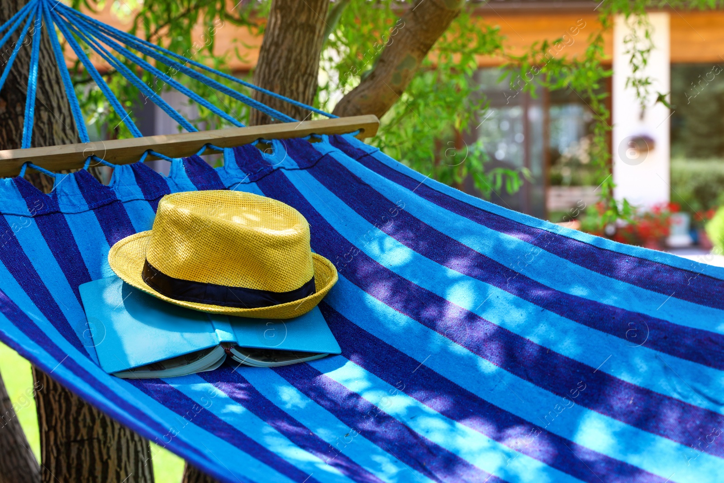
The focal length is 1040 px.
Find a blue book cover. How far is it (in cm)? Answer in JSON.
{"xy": [183, 328], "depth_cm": 117.5}
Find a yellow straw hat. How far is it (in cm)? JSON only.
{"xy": [227, 257], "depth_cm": 119.2}
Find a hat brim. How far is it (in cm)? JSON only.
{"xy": [136, 258], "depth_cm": 123.0}
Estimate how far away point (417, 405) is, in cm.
113.7
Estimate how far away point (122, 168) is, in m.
1.332
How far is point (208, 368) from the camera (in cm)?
116.4
